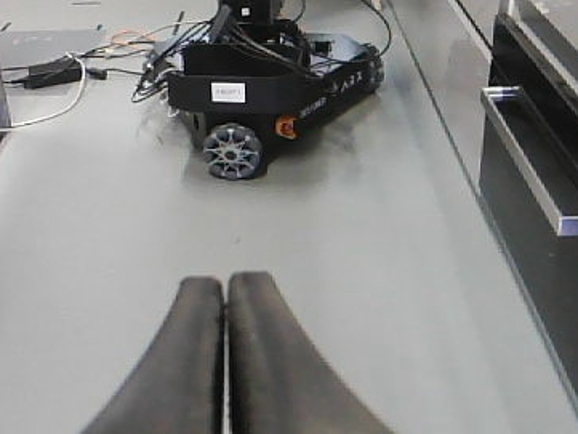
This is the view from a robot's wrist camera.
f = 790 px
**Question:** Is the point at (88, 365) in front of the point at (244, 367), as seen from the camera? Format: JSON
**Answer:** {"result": false}

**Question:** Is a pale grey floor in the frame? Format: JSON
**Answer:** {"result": true}

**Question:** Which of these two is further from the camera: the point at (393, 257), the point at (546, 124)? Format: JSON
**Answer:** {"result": "point at (393, 257)"}

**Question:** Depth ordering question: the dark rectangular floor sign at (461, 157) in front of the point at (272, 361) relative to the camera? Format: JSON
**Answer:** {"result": null}

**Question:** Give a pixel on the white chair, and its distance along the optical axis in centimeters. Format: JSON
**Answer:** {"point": null, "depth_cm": null}

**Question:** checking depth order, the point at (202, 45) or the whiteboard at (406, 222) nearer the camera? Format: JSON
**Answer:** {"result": null}

